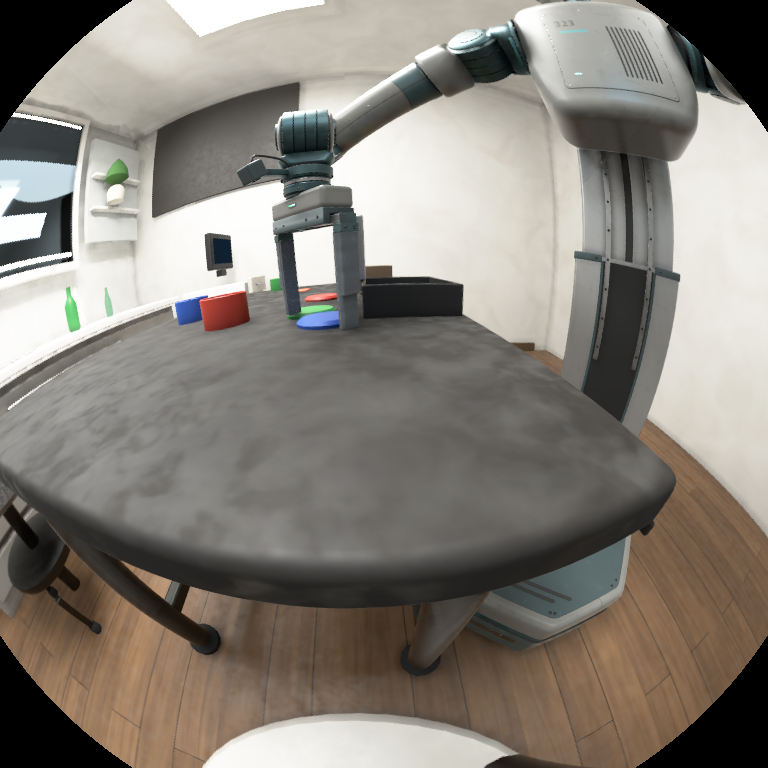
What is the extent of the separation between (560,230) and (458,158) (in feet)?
4.160

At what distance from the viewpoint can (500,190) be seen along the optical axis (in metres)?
2.066

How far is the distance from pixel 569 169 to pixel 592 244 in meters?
2.655

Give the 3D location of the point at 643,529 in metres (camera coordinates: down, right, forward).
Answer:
(0.089, 0.158, 0.098)

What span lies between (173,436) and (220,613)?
0.908 m

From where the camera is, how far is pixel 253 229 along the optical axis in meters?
2.107

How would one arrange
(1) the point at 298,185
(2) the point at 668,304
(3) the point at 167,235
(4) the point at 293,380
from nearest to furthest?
(4) the point at 293,380 → (1) the point at 298,185 → (2) the point at 668,304 → (3) the point at 167,235

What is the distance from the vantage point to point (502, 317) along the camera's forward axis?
2622 mm

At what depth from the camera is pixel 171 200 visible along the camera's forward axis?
5.882ft

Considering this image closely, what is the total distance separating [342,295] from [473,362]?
0.170 meters

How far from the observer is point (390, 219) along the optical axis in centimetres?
218.0

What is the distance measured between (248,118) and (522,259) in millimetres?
3114

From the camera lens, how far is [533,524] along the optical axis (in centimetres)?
7.8

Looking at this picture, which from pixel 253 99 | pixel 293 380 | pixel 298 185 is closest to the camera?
pixel 293 380

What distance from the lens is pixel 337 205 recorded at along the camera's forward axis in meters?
0.266

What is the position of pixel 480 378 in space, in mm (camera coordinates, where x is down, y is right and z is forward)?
(-4, 70, 192)

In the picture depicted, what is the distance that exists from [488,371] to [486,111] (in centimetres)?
323.4

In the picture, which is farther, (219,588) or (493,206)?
(493,206)

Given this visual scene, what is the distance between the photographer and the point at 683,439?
3.369 ft

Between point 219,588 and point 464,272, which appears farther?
point 464,272

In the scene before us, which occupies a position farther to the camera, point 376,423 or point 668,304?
point 668,304

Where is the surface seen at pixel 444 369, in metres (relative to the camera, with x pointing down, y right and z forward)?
(-0.011, 0.046, 0.209)

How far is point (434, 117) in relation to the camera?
1724 millimetres
